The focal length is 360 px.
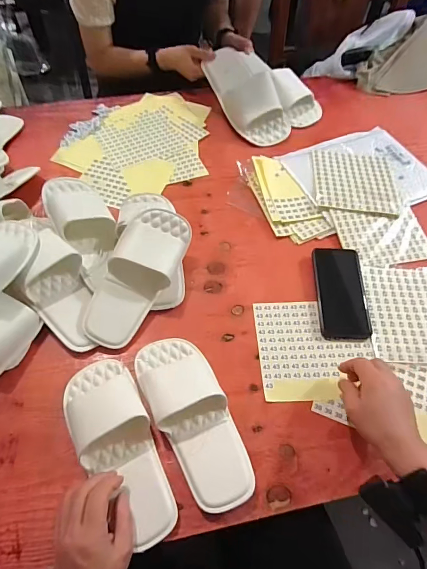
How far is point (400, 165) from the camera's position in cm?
76.2

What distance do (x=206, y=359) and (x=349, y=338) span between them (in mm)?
220

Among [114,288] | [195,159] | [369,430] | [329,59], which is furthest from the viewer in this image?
[329,59]

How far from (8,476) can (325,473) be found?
1.276 feet

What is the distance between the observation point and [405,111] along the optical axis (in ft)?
2.945

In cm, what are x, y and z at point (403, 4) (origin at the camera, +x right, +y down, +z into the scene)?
(54.4, -80.6, 111.6)

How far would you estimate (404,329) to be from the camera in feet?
1.862

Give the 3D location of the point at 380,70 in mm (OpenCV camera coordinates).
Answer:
(408, -524, 942)

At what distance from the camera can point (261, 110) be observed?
2.623 ft

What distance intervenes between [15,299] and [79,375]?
0.457ft

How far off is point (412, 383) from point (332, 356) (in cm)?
11.3

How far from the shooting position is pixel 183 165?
0.755 m

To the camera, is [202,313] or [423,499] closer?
[423,499]

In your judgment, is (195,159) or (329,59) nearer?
(195,159)

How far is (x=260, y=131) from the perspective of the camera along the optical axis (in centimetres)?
80.7

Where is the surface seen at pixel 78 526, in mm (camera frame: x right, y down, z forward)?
(-138, 247, 352)

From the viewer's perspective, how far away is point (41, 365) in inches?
19.64

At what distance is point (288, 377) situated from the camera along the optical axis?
51.7cm

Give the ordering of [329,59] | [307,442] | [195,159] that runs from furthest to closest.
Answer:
[329,59] > [195,159] > [307,442]

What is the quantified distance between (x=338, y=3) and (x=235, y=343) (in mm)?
1096

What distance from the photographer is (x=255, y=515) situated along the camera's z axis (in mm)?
419

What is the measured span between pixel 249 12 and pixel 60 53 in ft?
3.493

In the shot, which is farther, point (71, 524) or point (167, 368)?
point (167, 368)
